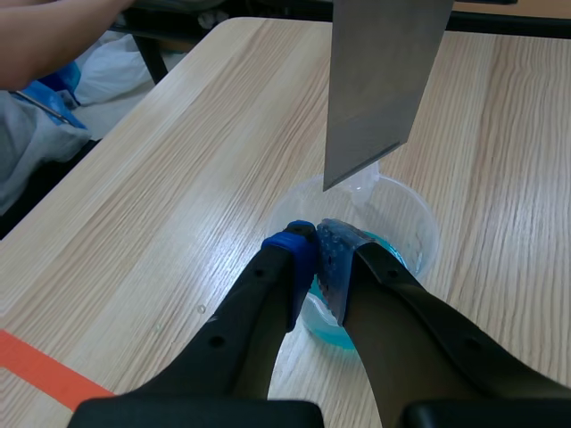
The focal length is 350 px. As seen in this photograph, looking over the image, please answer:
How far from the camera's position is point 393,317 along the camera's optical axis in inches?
2.96

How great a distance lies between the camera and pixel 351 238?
9.8 cm

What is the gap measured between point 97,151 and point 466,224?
394 millimetres

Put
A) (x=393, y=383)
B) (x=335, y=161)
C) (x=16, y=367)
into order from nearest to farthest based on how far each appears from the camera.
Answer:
(x=393, y=383) < (x=335, y=161) < (x=16, y=367)

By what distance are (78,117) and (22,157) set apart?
1591 millimetres

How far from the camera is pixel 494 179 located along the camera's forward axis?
12.21 inches

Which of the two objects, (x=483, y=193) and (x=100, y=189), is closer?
(x=483, y=193)

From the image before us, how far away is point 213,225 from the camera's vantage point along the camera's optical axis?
319mm

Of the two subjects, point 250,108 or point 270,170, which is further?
point 250,108

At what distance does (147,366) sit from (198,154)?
0.22 metres

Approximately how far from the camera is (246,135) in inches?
15.21

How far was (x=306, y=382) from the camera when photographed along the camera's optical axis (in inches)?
9.10

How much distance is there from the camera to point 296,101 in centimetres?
41.2

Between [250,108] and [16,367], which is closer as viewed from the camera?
[16,367]

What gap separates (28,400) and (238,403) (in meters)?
0.29

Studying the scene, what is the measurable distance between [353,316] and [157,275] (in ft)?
0.78

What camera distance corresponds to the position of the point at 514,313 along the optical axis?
9.47 inches

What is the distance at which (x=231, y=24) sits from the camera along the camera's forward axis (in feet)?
1.80

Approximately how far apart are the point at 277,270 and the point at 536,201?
0.976 feet

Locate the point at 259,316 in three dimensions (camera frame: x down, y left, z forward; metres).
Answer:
(0.019, 0.006, 0.069)

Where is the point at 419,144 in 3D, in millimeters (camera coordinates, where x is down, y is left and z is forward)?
(-77, -130, 347)

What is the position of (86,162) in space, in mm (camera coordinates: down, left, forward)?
(-66, 228, 393)

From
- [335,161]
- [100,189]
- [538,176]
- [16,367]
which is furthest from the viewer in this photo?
[100,189]
